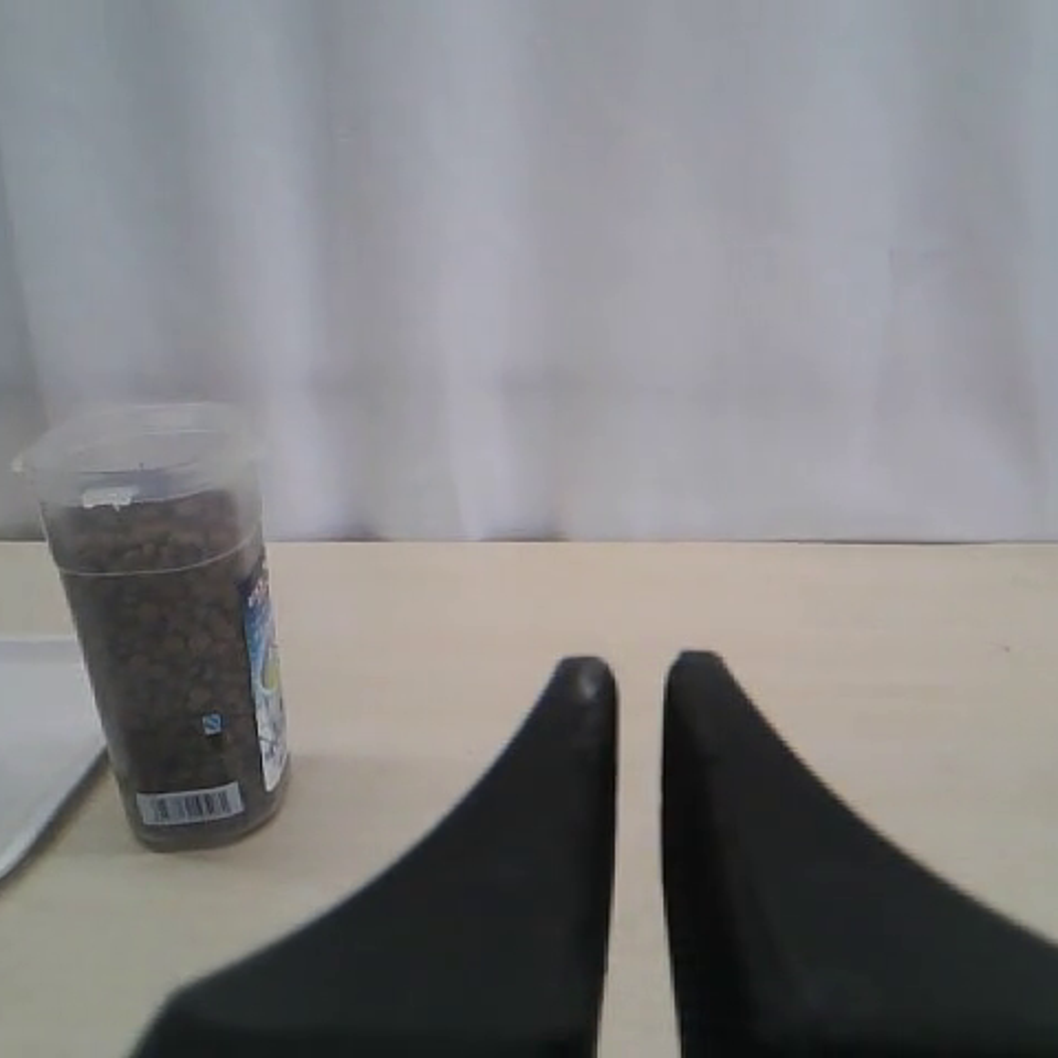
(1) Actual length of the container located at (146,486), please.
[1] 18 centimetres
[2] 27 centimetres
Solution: [1] 18 centimetres
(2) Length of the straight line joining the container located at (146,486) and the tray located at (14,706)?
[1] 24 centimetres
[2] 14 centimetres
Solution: [1] 24 centimetres
